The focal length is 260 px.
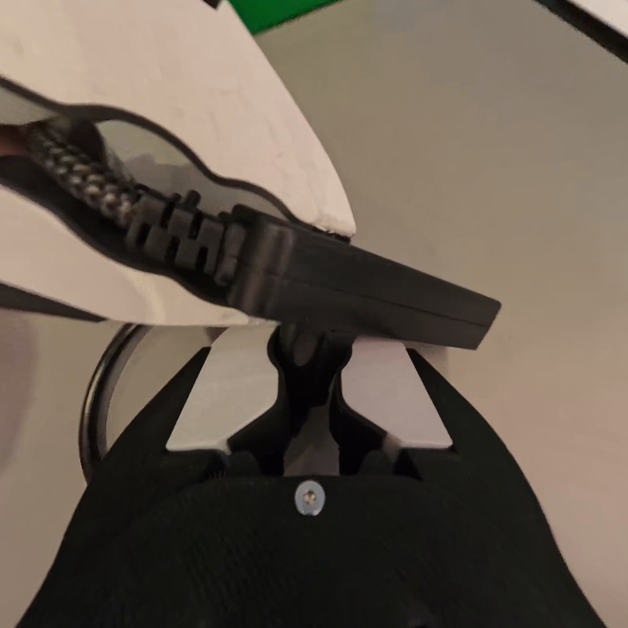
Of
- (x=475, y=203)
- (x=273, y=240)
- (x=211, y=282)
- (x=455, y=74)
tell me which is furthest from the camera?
(x=455, y=74)

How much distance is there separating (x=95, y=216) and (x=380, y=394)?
9.1 centimetres

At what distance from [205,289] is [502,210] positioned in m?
0.176

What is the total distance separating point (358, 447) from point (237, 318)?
0.053 meters

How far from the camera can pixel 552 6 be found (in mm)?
195

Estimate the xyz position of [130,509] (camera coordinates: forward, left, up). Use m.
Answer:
(0.052, 0.036, -0.039)

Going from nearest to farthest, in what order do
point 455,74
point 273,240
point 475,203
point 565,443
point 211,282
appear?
1. point 273,240
2. point 211,282
3. point 565,443
4. point 475,203
5. point 455,74

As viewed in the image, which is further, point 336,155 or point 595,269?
point 336,155

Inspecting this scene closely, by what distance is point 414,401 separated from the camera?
0.074 meters

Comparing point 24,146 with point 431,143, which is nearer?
point 24,146

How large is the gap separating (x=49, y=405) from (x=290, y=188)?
9.20 inches

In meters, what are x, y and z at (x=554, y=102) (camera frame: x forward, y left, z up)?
(0.172, -0.157, 0.138)

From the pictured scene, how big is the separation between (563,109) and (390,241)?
0.462ft

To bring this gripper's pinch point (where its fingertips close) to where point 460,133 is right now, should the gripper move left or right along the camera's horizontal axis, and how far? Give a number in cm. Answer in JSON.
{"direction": "right", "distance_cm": 10.1}

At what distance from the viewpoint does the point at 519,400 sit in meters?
0.130

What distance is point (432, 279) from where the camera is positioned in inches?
3.33

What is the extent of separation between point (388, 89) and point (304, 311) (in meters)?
0.226

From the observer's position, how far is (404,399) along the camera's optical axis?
0.245ft

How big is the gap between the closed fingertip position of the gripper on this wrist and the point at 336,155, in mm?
123

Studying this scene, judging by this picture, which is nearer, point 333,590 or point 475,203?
point 333,590

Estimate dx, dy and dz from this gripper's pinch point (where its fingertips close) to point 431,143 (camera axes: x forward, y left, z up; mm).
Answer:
(37, -83, 112)

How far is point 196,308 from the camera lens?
0.266 ft

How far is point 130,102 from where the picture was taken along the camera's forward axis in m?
0.048

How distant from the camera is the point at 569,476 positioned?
0.118 meters

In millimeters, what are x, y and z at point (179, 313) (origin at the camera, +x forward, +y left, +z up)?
(81, 41, 0)

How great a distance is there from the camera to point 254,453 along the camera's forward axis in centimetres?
7.1

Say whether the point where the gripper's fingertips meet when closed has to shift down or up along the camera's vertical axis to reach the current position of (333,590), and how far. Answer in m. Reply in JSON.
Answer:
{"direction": "down", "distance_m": 0.048}
